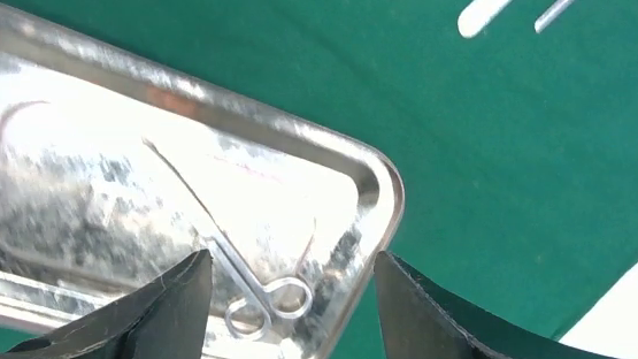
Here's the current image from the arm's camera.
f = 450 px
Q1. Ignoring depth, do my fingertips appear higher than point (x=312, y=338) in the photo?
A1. yes

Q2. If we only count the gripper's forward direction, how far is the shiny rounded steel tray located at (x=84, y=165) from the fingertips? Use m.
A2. 0.080

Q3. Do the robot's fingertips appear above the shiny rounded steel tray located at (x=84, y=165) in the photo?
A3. no

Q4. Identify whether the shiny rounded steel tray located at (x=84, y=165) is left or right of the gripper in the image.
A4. left

